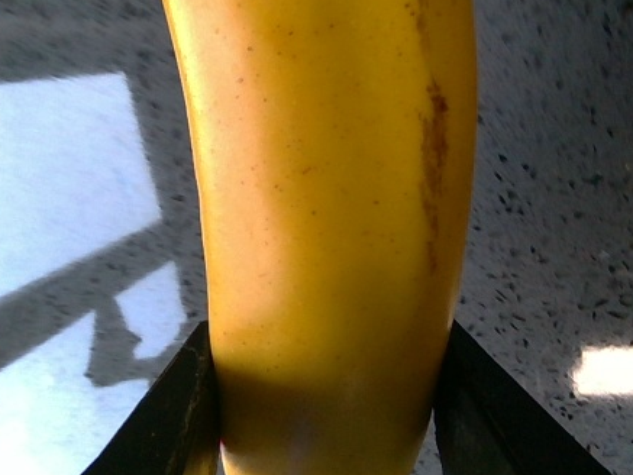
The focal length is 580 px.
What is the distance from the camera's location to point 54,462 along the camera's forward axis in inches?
8.27

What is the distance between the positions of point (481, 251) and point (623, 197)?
33 millimetres

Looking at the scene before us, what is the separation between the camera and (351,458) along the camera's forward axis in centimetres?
8.6

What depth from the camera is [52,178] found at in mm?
174

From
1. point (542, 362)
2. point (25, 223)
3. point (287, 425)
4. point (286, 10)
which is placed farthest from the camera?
point (25, 223)

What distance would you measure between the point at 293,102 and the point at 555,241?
96mm

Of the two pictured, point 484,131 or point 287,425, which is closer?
point 287,425

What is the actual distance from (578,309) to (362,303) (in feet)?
0.291

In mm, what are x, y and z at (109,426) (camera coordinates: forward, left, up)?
(197, 71, -65)

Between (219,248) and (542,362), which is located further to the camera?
(542,362)

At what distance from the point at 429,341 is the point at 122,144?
11.6cm

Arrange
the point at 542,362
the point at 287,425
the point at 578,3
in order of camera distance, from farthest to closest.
1. the point at 542,362
2. the point at 578,3
3. the point at 287,425

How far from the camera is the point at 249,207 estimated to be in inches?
2.77

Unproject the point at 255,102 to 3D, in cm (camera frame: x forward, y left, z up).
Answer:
(6.4, 0.7, 1.5)

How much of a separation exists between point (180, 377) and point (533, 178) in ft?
0.311

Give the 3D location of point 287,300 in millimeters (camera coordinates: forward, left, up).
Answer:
(74, 4, -8)

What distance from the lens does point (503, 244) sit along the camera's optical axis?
14.2 cm

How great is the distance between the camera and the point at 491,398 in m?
0.080

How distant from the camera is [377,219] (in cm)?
6.9

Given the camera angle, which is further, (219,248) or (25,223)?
(25,223)

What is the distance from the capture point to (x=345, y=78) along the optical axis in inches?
2.47

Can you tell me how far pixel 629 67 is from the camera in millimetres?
124

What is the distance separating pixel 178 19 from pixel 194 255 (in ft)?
0.352
